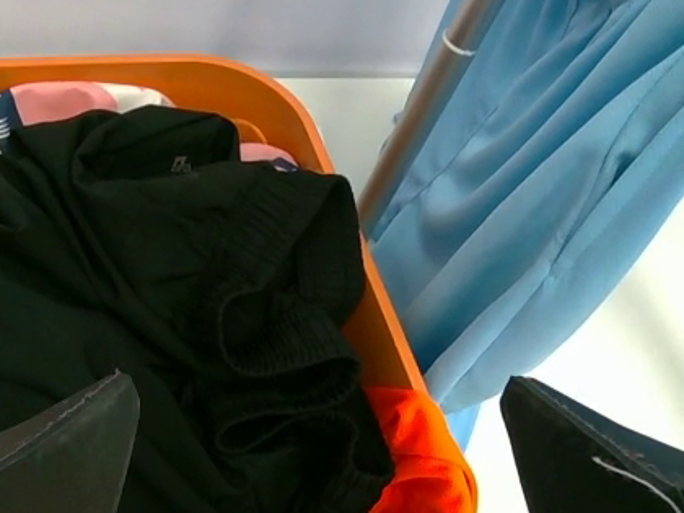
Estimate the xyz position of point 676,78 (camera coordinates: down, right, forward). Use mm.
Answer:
(-64, 122, 238)

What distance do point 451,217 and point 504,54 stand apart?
11.4 centimetres

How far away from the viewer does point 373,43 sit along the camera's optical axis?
74.7 centimetres

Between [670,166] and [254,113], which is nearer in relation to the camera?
[670,166]

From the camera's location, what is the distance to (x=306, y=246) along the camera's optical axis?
0.364m

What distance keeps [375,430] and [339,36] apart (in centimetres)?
50.8

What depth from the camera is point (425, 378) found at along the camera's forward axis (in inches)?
14.17

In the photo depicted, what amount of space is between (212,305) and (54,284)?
0.074m

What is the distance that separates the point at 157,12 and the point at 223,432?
0.468m

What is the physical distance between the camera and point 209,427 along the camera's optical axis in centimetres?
32.0

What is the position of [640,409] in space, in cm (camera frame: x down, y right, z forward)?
(14.3, 27.8, 58.3)

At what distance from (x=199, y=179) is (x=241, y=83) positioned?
14.7 centimetres

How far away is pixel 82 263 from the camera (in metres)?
0.309

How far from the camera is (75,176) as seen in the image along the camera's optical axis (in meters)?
0.322

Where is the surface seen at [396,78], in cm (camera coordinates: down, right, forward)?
(-20.7, 6.3, 76.4)

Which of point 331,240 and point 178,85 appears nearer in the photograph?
point 331,240

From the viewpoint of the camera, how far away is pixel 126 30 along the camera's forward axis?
0.642 meters

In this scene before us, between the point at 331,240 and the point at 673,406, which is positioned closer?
the point at 331,240

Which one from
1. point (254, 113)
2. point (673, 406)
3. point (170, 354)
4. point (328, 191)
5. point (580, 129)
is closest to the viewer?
point (580, 129)

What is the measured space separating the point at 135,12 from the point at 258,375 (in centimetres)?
45.9

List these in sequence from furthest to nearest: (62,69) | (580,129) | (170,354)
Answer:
1. (62,69)
2. (170,354)
3. (580,129)

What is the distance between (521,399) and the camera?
0.137 meters

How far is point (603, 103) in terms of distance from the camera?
0.913ft
